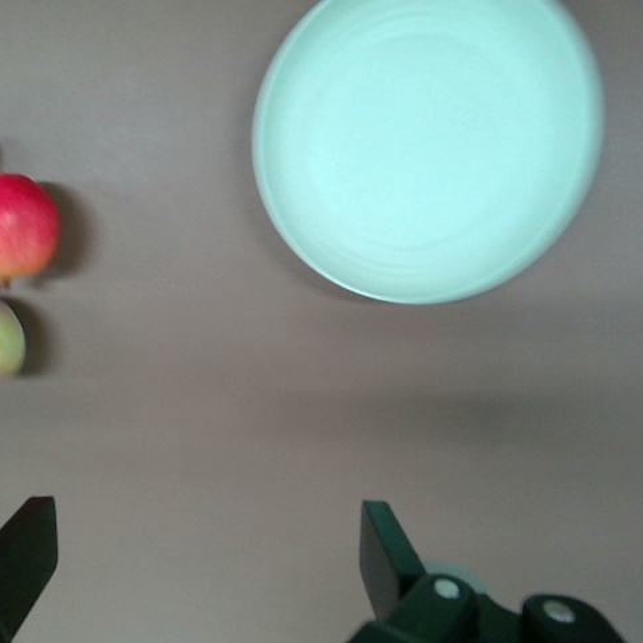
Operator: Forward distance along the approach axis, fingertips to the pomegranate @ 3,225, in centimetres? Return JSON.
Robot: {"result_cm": 21.2}
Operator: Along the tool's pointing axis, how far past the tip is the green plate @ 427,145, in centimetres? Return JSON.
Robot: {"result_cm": 22.9}
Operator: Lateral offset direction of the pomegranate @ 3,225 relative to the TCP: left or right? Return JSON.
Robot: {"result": "left"}
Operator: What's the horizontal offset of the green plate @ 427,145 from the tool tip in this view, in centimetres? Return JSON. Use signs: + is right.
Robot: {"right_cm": 14.4}
